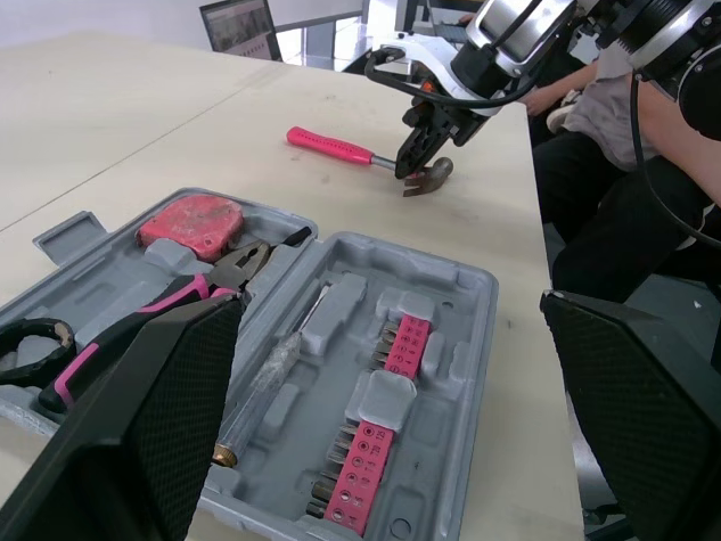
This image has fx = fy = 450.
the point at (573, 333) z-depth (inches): 3.5
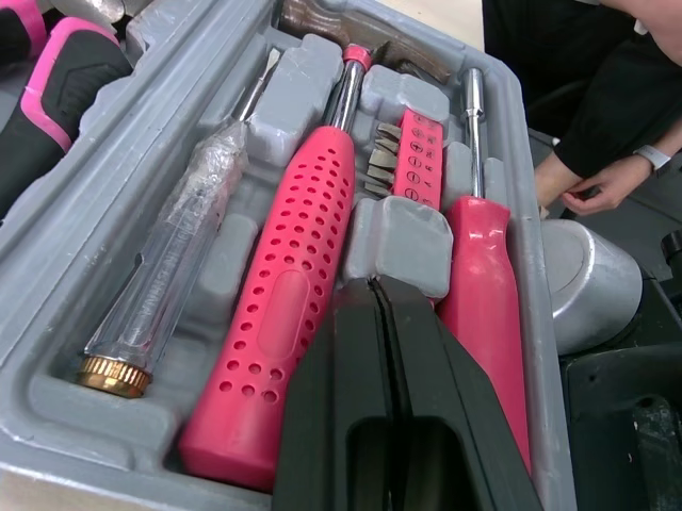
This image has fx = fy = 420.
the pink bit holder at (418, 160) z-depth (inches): 5.5
